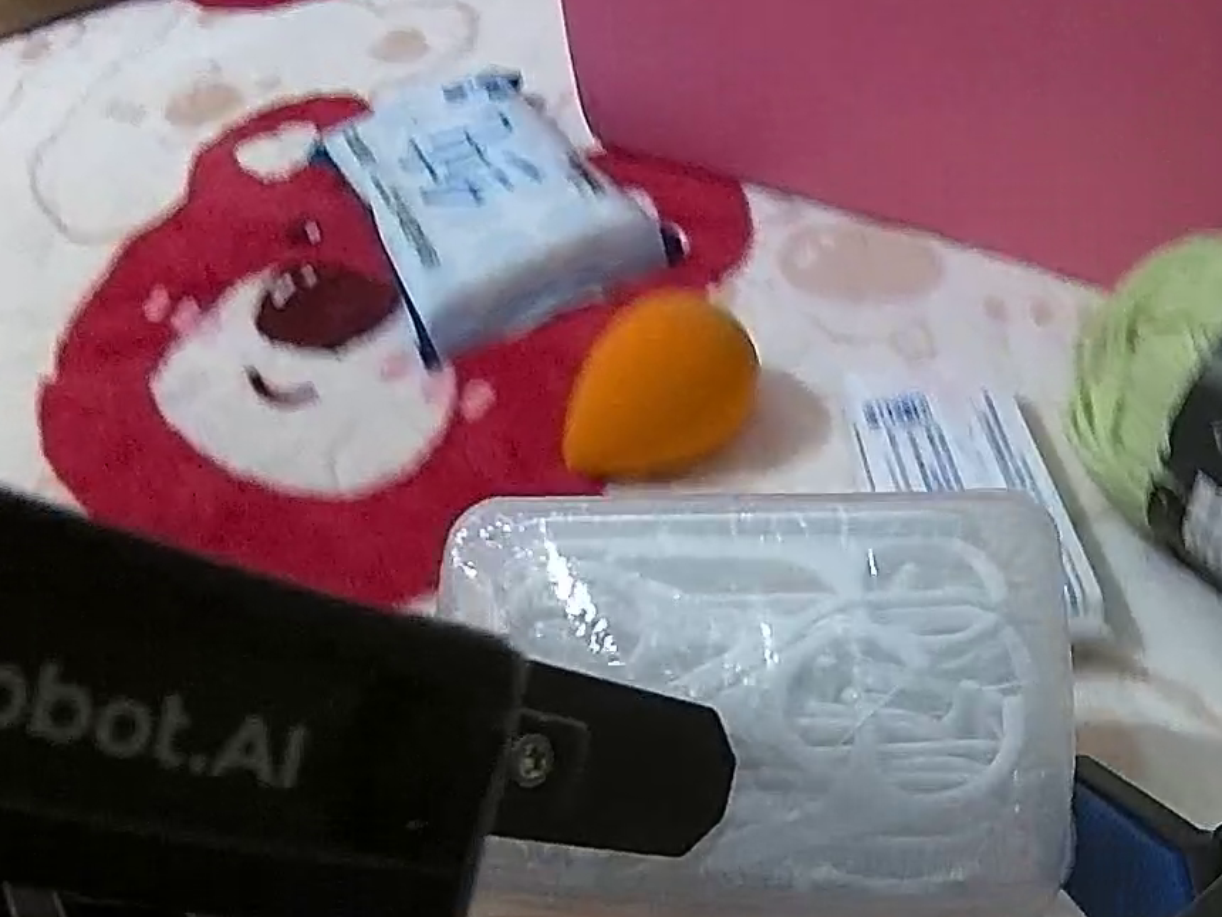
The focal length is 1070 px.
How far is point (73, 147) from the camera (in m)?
0.407
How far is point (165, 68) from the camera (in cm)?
44.4
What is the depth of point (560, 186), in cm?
31.4
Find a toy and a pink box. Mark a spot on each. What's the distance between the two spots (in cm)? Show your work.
Toy: pixel (664, 391), depth ≈ 25.2 cm
Pink box: pixel (1059, 13), depth ≈ 23.3 cm
Difference across the image ≈ 13.6 cm
Depth difference = 25.2 − 23.3 = 1.9 cm
Straight-line distance = √(difference across the image² + depth difference²) = √(13.6² + 1.9²) = 13.7 cm
